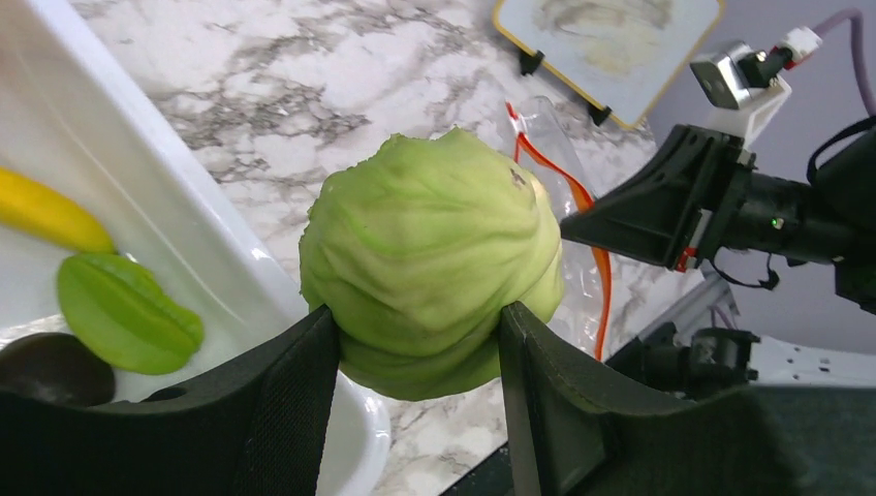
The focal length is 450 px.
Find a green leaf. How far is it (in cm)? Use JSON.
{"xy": [141, 331], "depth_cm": 28.6}
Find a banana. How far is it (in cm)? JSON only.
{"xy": [37, 211], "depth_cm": 27.7}
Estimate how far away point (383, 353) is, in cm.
13.3
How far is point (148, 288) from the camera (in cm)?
29.6
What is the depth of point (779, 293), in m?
0.768
